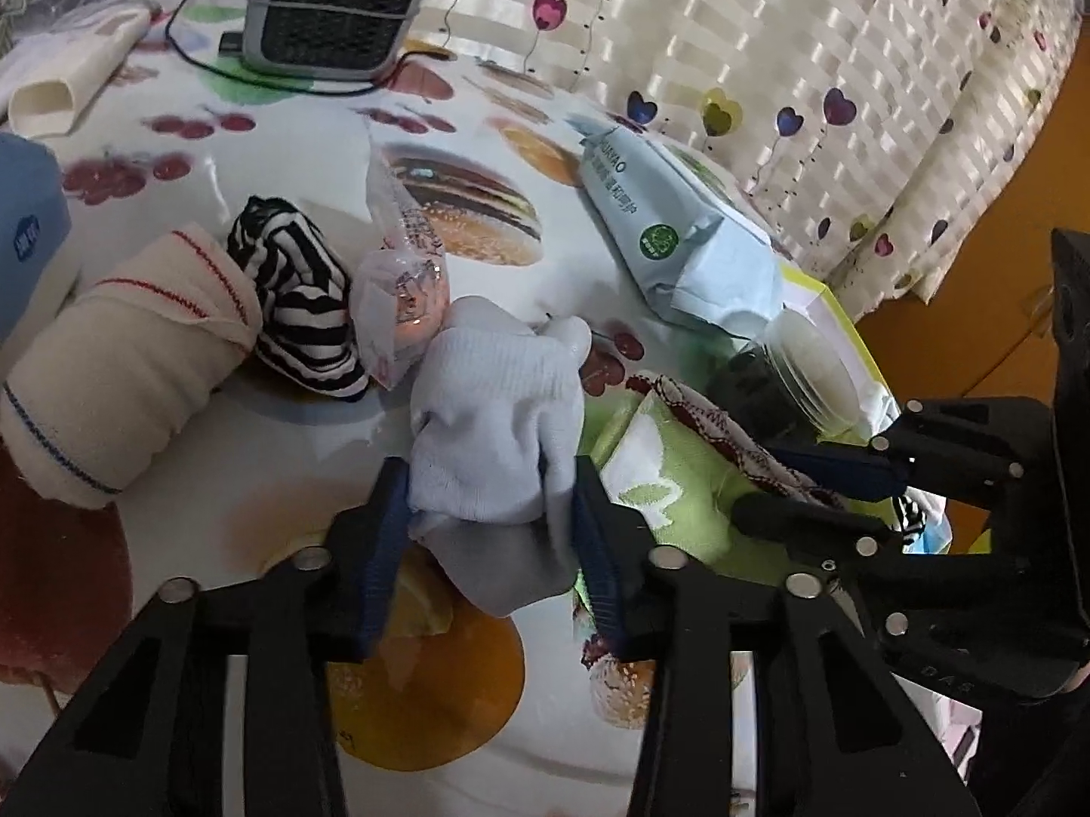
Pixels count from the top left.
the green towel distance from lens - 5.4 in
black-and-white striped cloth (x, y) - (x=304, y=296)
